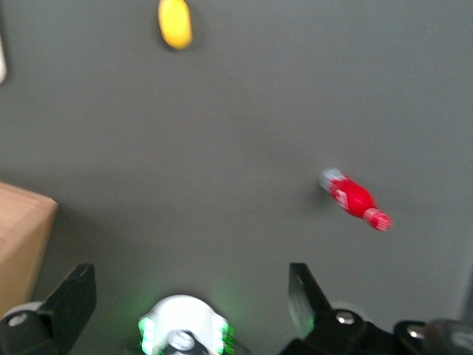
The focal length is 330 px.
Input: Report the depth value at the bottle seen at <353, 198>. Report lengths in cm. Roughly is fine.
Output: 54 cm
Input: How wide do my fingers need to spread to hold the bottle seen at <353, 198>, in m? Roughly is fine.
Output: 0.05 m
